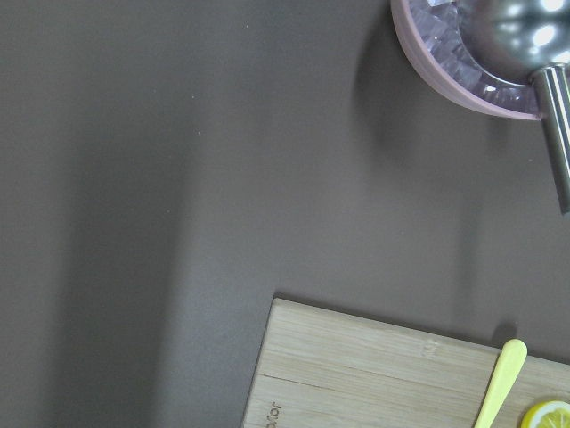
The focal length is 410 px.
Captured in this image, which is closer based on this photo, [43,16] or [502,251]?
[43,16]

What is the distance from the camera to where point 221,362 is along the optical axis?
36.6 centimetres

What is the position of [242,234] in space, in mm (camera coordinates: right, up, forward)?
(-38, -19, 358)

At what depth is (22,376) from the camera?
35.6cm

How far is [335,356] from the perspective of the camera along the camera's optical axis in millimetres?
364

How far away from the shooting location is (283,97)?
1.152 feet

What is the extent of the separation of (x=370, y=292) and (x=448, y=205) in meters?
0.104

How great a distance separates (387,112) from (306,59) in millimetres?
83

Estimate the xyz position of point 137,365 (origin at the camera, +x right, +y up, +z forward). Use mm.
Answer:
(-131, -134, 362)

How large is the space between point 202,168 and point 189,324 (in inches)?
5.36

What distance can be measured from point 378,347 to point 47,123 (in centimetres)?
34.1

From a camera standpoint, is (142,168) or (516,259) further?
(516,259)

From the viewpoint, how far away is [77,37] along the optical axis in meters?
0.337

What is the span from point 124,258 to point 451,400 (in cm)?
31.9

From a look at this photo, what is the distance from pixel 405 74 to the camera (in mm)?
356

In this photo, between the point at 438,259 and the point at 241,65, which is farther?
the point at 438,259

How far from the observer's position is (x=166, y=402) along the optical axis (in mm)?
366

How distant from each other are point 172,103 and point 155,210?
0.091 m

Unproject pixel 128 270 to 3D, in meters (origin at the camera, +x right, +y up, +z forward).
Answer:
(-0.136, -0.050, 0.355)

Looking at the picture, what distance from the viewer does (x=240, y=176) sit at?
35.4cm

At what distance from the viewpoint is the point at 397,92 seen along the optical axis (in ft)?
1.171
